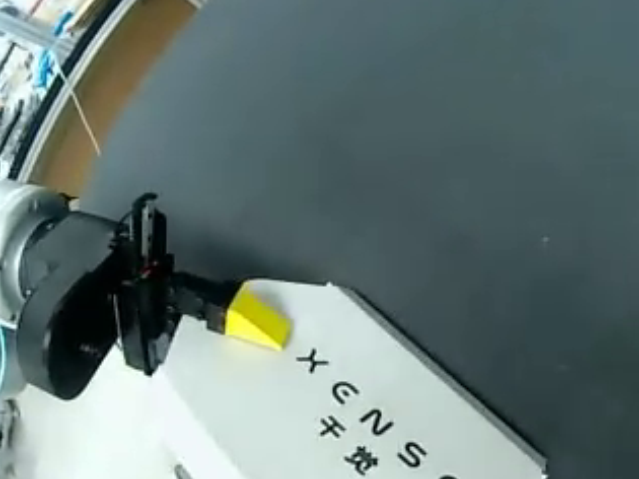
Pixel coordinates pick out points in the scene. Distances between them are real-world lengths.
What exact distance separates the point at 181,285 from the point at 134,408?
153.7cm

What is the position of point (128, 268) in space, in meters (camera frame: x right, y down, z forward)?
(-0.121, 0.011, 0.251)

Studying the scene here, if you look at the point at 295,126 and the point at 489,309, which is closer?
the point at 489,309

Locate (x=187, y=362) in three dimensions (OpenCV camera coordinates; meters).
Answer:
(-0.079, 0.066, 0.233)

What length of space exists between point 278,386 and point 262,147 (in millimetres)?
273

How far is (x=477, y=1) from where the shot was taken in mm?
366

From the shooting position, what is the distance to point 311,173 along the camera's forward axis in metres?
0.394

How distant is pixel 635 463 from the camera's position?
20.3 centimetres

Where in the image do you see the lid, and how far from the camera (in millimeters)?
(378, 463), 202 millimeters

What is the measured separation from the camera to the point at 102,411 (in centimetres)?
164.5

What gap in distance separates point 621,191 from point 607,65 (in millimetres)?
124

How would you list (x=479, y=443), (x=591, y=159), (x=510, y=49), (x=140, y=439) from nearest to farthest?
(x=479, y=443)
(x=591, y=159)
(x=510, y=49)
(x=140, y=439)

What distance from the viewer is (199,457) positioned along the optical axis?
20.6 centimetres

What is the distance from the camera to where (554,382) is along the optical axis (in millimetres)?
249

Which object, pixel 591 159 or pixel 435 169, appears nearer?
pixel 591 159

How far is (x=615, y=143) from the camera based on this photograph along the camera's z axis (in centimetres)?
27.0

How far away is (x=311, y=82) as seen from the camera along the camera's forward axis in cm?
42.9

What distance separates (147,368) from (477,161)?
0.288 metres
